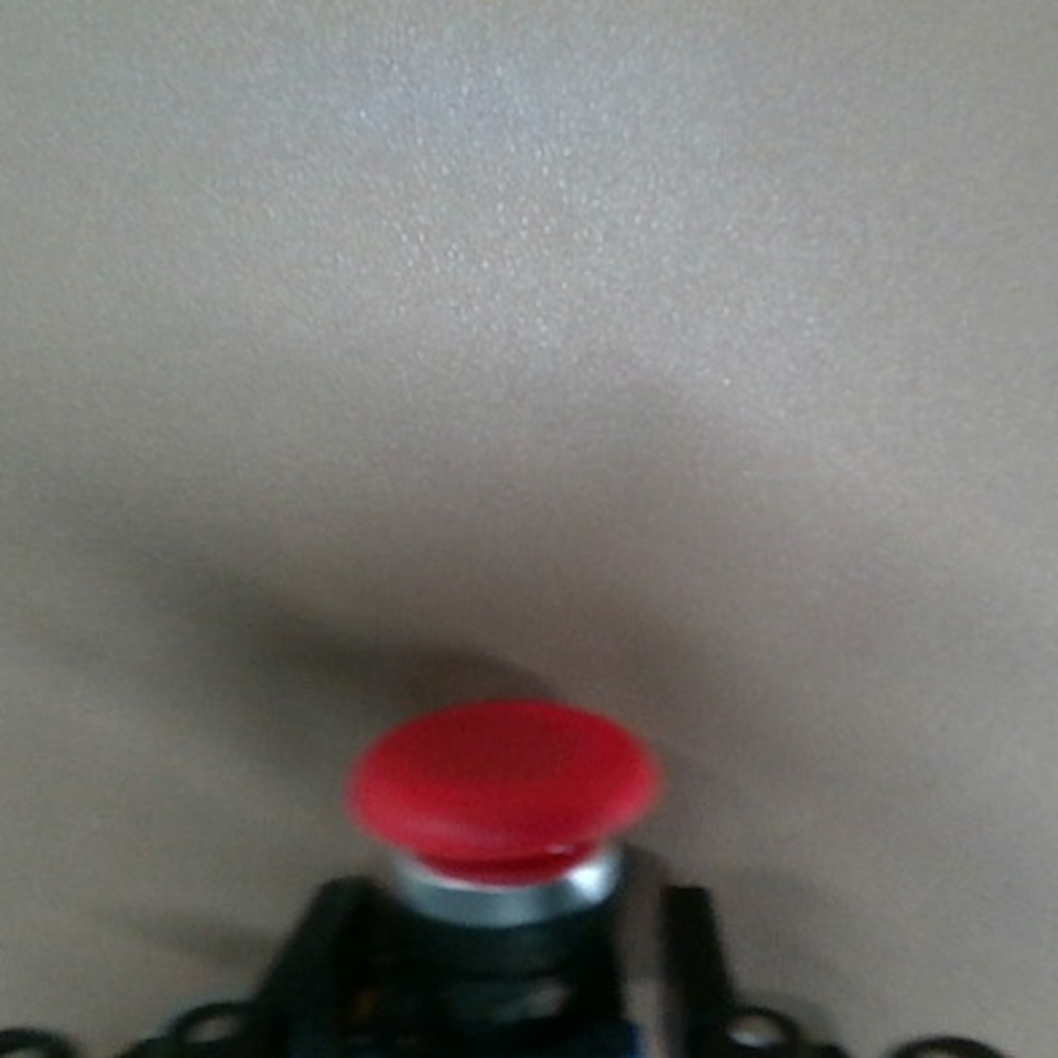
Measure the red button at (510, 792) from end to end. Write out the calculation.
Actual span ≈ 4.0 cm
Opposite edges: (351, 792), (655, 792)
Apparent span = 655 − 351 = 304 px
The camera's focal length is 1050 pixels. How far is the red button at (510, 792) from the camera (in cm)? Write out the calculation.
Distance from the camera = focal length × actual span / apparent span = 1050 × 4.0 / 304 = 13.8 cm
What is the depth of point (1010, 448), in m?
0.149
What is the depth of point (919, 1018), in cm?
16.3
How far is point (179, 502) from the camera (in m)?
0.144
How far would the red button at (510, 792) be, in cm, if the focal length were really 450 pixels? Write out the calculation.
Distance from the camera = focal length × actual span / apparent span = 450 × 4.0 / 304 = 5.9 cm
